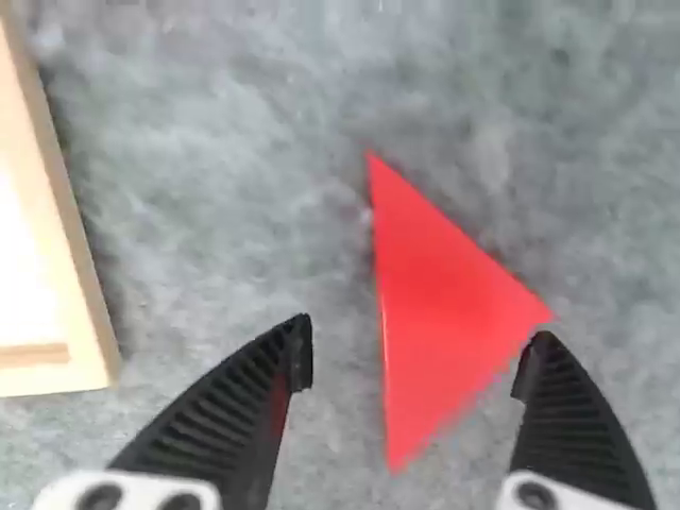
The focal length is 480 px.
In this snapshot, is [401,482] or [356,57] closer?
[356,57]

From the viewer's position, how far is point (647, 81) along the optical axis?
0.12 metres

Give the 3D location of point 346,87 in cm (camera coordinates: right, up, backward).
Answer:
(-0.1, 4.3, -12.4)

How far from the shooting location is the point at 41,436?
162 mm

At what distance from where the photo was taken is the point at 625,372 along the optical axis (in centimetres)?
15.1

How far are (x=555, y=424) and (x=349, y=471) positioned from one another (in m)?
0.09

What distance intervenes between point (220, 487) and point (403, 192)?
0.275 ft

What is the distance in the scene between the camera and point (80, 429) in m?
0.16

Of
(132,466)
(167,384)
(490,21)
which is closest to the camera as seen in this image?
(132,466)

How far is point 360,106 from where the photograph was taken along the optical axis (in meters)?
0.12

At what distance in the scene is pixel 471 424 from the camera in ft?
0.51

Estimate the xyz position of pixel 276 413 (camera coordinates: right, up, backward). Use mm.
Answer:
(-16, -34, -105)

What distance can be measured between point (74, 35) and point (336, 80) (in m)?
0.07

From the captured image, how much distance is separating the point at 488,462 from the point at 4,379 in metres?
0.16

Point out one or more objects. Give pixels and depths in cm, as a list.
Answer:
- red triangle (436, 299): 13.6 cm

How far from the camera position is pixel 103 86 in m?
0.12

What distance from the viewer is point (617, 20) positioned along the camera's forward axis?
0.389 feet
